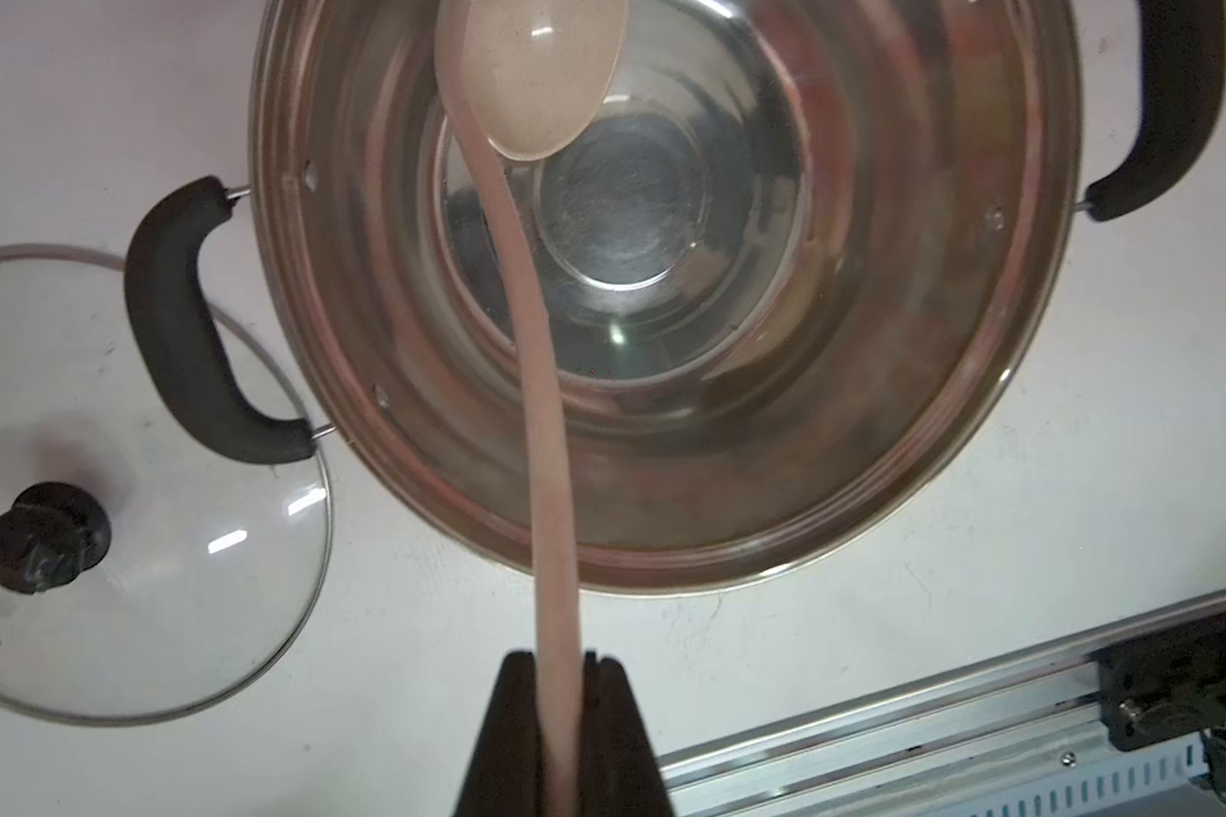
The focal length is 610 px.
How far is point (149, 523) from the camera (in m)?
0.33
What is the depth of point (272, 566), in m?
0.34
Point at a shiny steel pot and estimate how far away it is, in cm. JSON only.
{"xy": [798, 224], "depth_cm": 32.1}
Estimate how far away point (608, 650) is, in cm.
36.7
